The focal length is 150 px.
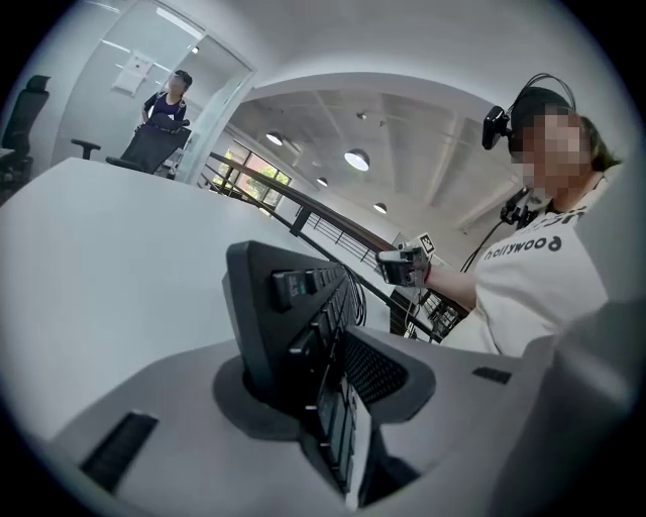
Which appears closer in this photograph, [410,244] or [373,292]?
[410,244]

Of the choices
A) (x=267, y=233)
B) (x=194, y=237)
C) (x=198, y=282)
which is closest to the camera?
(x=198, y=282)

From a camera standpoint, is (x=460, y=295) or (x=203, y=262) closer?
(x=203, y=262)

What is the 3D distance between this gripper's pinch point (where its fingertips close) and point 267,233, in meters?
0.61

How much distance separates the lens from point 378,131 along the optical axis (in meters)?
2.94

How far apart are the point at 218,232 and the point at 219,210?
0.22 meters

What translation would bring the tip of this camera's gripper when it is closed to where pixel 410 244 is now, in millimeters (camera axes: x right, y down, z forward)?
(254, -88, 310)

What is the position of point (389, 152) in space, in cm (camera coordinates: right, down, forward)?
(180.9, -281.4, 351.2)

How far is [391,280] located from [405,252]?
9.5 centimetres

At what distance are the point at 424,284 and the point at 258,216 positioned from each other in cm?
83.3

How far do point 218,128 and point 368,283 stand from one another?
106.97 inches

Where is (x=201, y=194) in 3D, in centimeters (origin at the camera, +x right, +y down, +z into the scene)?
(-57.2, -29.3, 58.5)

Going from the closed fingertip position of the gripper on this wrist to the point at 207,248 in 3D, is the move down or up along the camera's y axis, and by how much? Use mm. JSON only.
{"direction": "up", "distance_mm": 71}

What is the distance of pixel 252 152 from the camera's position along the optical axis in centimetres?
492.6

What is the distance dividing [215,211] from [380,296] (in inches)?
35.12

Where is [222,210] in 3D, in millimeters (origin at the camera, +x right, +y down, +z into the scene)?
(-427, -196, 574)

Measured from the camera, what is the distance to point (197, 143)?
1.60 meters

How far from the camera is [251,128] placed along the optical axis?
394.2 cm

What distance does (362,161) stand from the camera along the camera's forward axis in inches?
96.75

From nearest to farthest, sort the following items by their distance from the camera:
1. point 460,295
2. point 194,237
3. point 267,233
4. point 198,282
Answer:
point 198,282 < point 194,237 < point 460,295 < point 267,233

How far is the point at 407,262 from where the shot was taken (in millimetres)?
390

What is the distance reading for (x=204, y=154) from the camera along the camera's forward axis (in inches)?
64.72

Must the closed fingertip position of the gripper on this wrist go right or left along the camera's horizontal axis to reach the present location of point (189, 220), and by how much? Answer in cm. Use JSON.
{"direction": "left", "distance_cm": 38.7}

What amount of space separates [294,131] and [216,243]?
6.46 m

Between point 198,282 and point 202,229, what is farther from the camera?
point 202,229

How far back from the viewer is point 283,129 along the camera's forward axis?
4588 millimetres

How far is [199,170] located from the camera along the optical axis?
5.649 feet
